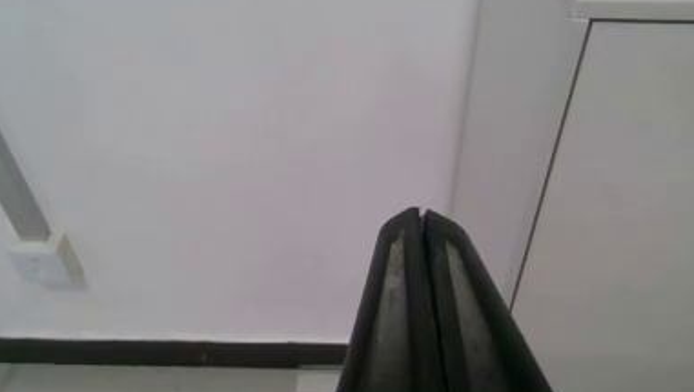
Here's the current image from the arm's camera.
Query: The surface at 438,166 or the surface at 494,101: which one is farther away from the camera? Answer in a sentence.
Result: My answer is the surface at 438,166.
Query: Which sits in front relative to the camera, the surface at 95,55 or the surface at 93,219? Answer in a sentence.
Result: It's the surface at 95,55.
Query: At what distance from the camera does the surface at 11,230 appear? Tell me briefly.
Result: About 749 millimeters.
